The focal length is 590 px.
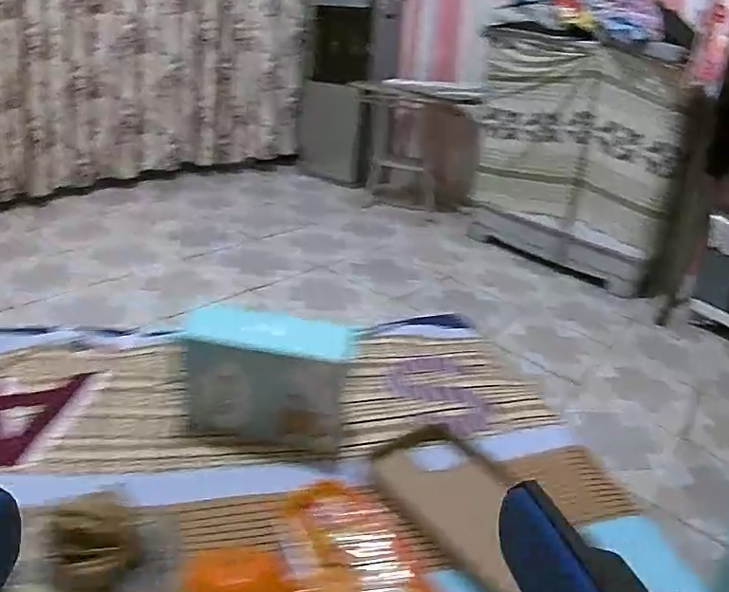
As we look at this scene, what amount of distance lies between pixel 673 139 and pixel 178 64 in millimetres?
2125

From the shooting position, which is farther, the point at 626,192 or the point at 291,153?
the point at 291,153

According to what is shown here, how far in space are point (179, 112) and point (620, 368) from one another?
2196mm

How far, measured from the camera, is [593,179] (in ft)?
6.56

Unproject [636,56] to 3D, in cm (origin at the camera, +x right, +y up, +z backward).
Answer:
(97.4, 82.1, -176.5)

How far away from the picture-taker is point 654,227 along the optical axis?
1.95m

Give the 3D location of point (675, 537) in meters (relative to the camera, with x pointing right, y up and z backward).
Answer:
(0.640, -0.455, -0.978)

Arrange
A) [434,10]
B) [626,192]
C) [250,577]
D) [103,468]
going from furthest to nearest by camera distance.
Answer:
[434,10]
[626,192]
[103,468]
[250,577]

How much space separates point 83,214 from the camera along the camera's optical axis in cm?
215.0

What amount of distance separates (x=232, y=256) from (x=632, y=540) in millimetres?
1740

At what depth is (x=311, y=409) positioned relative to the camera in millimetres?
355

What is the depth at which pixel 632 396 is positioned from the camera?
144.4cm

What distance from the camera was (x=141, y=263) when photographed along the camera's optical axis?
177.9 centimetres

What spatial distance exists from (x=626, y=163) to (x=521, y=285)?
58.9 centimetres

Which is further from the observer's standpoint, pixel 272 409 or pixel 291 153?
pixel 291 153

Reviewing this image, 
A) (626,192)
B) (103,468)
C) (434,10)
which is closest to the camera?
(103,468)

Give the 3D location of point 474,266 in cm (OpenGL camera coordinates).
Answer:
(40.2, 11.0, -212.2)

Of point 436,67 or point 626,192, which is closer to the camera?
point 626,192

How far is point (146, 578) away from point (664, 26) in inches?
91.78

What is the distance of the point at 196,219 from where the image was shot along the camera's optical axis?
87.56 inches

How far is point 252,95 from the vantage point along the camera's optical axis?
2.85m

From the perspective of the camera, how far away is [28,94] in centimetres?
200.5

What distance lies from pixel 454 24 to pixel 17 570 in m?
2.92
